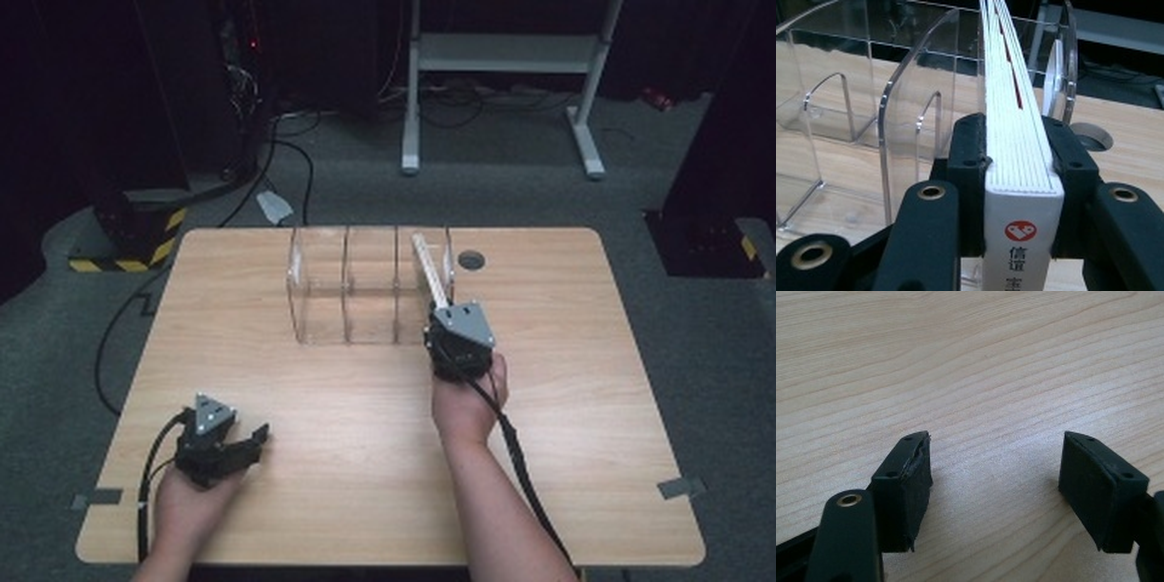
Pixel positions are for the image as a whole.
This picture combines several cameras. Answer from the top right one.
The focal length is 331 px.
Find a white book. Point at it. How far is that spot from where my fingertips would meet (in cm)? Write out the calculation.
Where the fingertips would meet: at (1007, 150), depth ≈ 11.2 cm
White book: at (1017, 155), depth ≈ 8.3 cm
Ahead = object depth − fingertip depth = 8.3 − 11.2 = -2.9 cm
Right of the fingertips ≈ 0.0 cm
Down from the fingertips ≈ -0.1 cm
Total distance = √(ahead² + right² + down²) = √((-2.9)² + 0.0² + (-0.1)²) = 2.9 cm
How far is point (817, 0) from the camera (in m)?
0.265
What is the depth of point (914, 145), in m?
0.211
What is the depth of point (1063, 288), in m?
0.212
